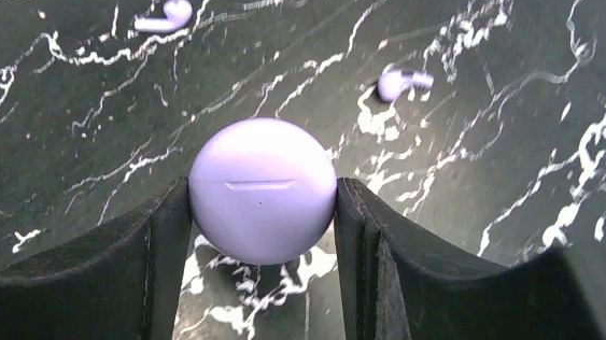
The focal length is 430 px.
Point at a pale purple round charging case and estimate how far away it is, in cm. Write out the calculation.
Location: (262, 176)
Edges: (189, 191), (335, 191)
Size in the image = 335 - 189 = 146 px
Physical size ≈ 4.7 cm
Depth = focal length * physical size / size in the image = 430 * 4.7 / 146 = 13.8 cm
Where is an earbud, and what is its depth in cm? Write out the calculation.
Location: (178, 9)
Edges: (143, 31), (191, 5)
Size in the image = sqrt((191 - 143)^2 + (31 - 5)^2) = 55 px
Physical size ≈ 3.1 cm
Depth = focal length * physical size / size in the image = 430 * 3.1 / 55 = 24.2 cm
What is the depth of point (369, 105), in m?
0.242
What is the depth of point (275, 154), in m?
0.131
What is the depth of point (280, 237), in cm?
13.5
